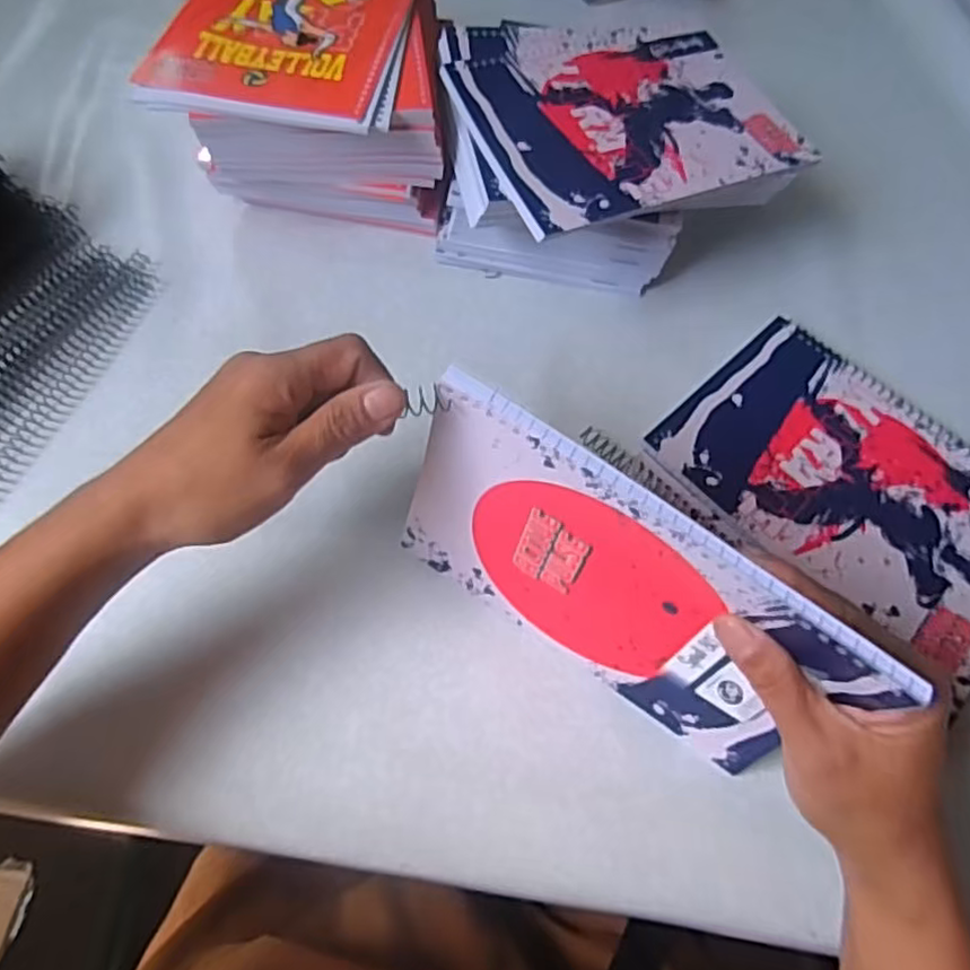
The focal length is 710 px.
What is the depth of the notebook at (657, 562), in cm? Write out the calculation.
Edges: (436, 381), (915, 709)
Physical size ≈ 25.8 cm
Size in pixels = √((915 − 436)² + (709 − 381)²) = 581 px
Distance from the camera = focal length × physical size ÷ size in pixels = 710 × 25.8 ÷ 581 = 31.5 cm
